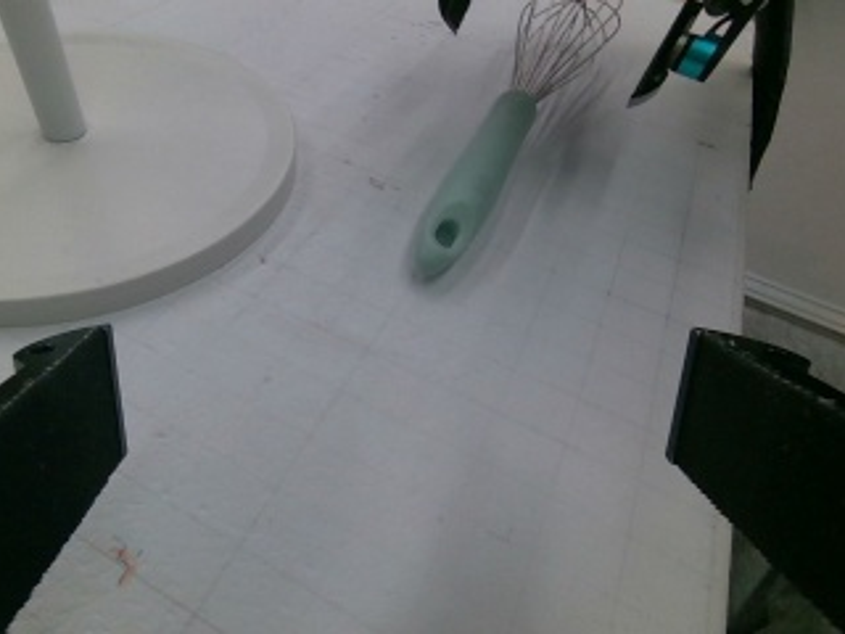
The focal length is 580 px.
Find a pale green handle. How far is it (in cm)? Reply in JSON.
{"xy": [468, 191], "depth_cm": 23.2}
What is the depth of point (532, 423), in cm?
18.8
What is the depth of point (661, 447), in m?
0.186
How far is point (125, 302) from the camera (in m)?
0.204
